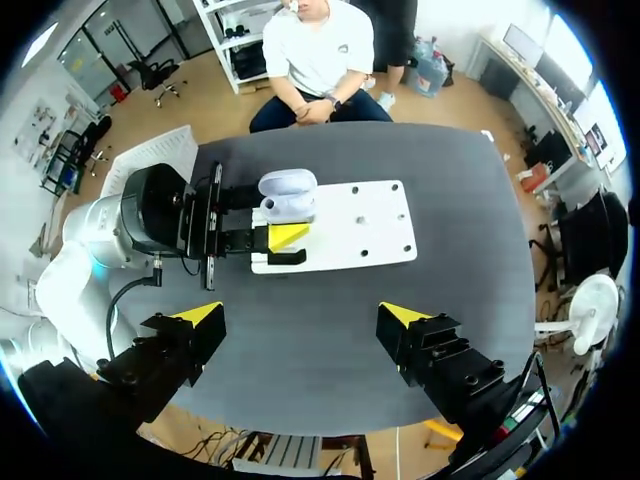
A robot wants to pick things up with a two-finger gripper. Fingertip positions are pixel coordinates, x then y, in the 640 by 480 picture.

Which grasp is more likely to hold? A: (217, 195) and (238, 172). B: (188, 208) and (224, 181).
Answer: A

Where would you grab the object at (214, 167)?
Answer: [[214, 183], [236, 180]]

